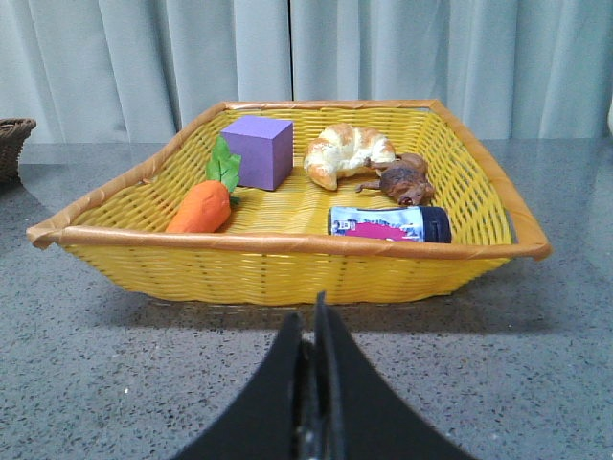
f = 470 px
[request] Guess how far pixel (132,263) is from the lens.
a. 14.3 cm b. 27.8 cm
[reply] b
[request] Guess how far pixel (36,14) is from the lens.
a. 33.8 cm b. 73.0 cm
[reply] b
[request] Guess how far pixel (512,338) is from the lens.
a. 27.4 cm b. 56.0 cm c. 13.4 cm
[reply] a
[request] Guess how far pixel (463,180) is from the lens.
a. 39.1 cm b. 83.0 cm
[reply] a
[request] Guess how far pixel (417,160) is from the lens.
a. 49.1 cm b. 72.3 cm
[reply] a
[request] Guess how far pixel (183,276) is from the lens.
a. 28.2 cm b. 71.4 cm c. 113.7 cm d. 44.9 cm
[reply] a
